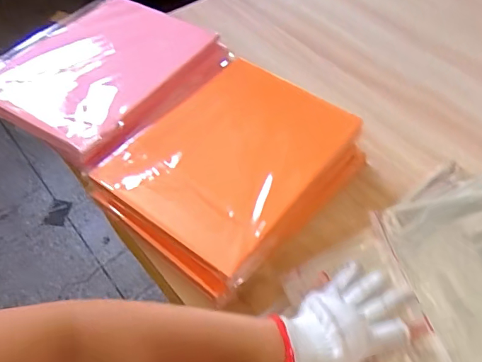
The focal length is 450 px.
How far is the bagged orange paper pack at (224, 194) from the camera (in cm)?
60.3
